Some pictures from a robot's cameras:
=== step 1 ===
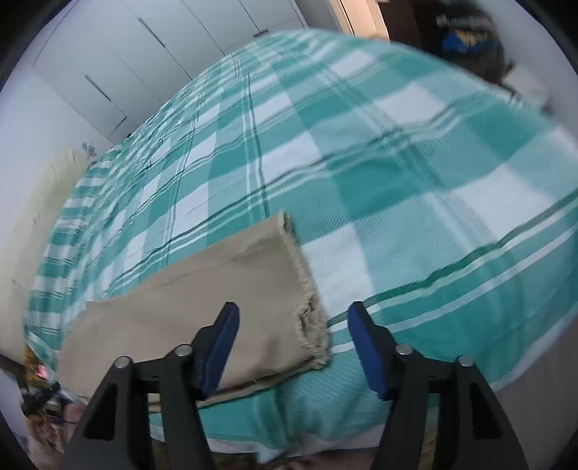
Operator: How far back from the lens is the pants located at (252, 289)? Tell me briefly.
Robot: Roughly 0.184 m.
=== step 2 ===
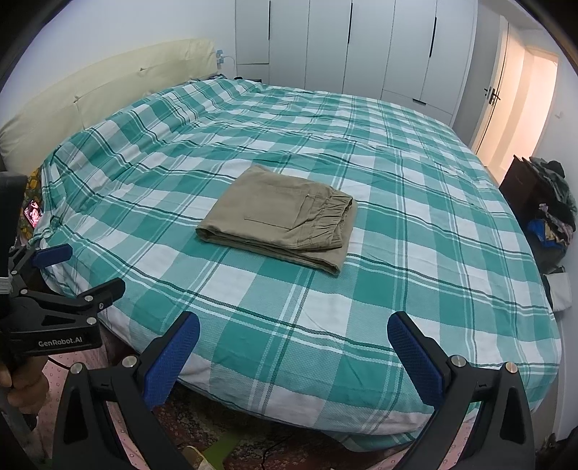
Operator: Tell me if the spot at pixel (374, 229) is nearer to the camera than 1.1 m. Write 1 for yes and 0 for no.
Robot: 1
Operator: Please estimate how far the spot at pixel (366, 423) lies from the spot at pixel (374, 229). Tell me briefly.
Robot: Best guess: 0.379 m.
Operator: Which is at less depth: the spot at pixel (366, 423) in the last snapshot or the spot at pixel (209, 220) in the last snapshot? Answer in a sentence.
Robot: The spot at pixel (366, 423) in the last snapshot sits closer.
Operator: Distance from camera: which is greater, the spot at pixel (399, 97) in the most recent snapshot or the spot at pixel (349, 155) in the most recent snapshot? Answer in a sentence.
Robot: It's the spot at pixel (399, 97) in the most recent snapshot.
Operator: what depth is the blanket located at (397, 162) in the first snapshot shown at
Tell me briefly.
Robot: Estimated at 0.192 m.
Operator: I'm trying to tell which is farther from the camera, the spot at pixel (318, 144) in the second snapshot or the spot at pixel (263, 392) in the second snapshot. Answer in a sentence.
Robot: That's the spot at pixel (318, 144) in the second snapshot.
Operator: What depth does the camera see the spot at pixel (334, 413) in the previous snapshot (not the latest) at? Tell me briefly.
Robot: Somewhere near 0.107 m.
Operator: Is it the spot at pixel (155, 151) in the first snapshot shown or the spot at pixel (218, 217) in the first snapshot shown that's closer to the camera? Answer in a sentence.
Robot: The spot at pixel (218, 217) in the first snapshot shown is closest.
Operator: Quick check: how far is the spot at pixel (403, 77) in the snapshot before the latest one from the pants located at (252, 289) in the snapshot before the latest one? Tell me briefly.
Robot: approx 0.344 m
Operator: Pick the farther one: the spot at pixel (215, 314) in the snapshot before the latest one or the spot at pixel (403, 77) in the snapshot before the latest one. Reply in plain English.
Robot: The spot at pixel (403, 77) in the snapshot before the latest one, by depth.
